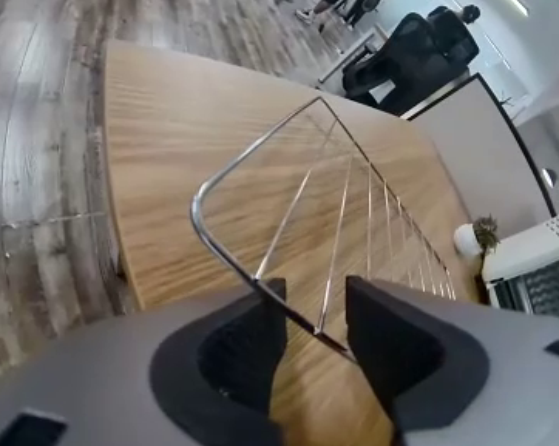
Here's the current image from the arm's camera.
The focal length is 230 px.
- Give me the direct distance from the surface at (x=428, y=275) to the surface at (x=283, y=159). I need it in m.
= 0.229
- Camera distance of the surface at (x=238, y=54), in m?
= 1.297
- Is the distance from the camera to the surface at (x=372, y=37) greater than the distance to the surface at (x=454, y=156)? True or false?
= true
- Straight-line distance, the surface at (x=454, y=156) to the surface at (x=460, y=246), in m?
= 0.390
- Measure how much further back the surface at (x=428, y=275) is relative to the surface at (x=368, y=324). I need it in m.
= 0.161
- quick q: the surface at (x=460, y=246) under 0.22 m from the cam? True or false?
= false
